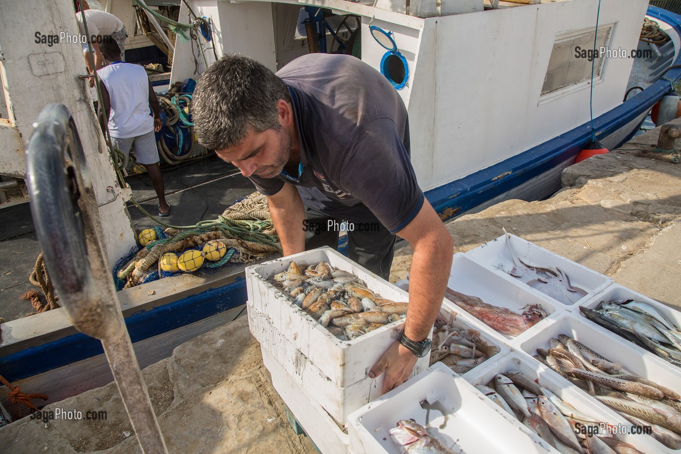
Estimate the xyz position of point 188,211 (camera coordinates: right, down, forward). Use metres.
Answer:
(-1.76, -0.18, 4.91)

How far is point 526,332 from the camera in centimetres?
244

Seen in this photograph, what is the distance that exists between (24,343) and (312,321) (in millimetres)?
2182

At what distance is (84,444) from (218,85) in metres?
2.23

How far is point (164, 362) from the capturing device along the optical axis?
2979 millimetres

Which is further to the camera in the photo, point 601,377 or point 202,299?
point 202,299

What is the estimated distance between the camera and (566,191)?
208 inches

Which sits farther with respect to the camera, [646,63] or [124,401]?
[646,63]

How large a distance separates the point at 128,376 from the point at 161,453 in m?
0.30

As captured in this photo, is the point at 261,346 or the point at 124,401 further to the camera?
the point at 261,346

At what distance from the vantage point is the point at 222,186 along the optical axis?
5.43 meters

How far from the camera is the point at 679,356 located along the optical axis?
2.32 metres

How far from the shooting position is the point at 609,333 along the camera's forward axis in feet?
7.86

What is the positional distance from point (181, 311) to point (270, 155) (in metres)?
1.94

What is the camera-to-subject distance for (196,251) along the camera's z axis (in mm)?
3391

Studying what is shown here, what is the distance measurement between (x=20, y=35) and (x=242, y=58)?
1772 mm

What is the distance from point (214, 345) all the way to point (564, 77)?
5518mm

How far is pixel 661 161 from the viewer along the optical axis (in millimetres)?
6008

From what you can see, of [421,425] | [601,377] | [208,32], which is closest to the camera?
[421,425]

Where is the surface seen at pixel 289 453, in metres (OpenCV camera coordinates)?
(-0.29, 1.27, 2.37)

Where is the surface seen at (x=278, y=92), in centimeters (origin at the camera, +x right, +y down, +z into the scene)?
(-26, -57, 179)

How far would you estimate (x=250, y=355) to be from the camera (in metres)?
2.99

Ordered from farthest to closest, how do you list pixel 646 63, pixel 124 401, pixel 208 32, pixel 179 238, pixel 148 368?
pixel 646 63 → pixel 208 32 → pixel 179 238 → pixel 148 368 → pixel 124 401
